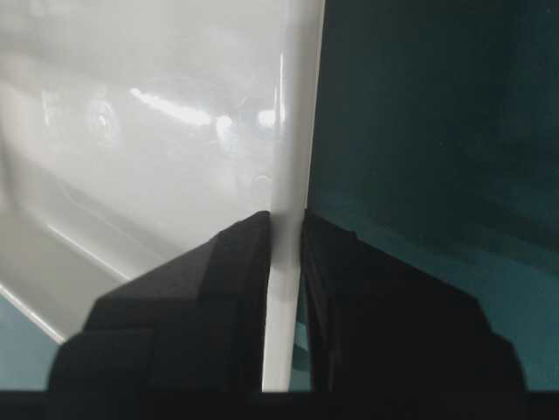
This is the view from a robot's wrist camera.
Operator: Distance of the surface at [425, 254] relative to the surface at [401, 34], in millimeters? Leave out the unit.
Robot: 64
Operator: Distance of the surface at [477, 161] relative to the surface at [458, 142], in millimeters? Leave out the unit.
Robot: 7
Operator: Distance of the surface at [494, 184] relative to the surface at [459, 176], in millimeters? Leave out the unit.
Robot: 10
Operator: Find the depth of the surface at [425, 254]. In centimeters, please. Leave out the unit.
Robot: 17.2
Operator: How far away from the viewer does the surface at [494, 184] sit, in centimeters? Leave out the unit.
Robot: 15.2
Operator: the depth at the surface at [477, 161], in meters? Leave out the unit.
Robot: 0.152
